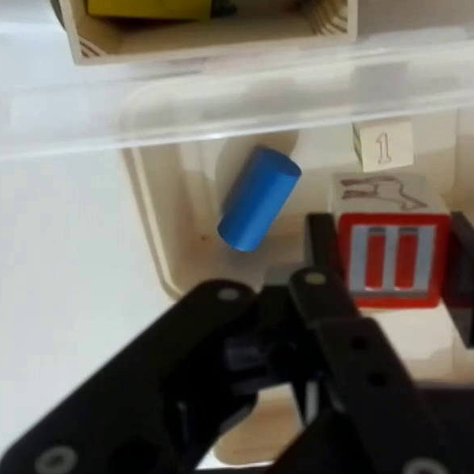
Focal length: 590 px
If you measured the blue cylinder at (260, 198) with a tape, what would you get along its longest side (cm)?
7.0
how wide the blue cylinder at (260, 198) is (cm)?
3.8
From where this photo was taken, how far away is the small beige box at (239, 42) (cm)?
27.9
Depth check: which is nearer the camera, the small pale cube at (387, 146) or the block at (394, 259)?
block
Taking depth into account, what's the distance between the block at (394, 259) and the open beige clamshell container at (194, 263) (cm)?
25.0
